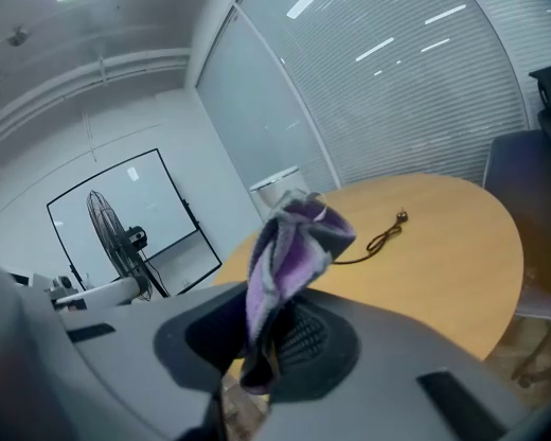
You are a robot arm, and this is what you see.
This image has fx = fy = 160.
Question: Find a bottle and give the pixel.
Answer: I can't find the bottle in this picture.

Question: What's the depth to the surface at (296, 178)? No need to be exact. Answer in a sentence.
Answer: From the lens, the surface at (296, 178) is about 35 centimetres away.

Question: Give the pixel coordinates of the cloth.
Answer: (289, 249)

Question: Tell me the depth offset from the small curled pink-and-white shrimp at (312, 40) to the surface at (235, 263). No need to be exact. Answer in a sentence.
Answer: This photo doesn't show any small curled pink-and-white shrimp.

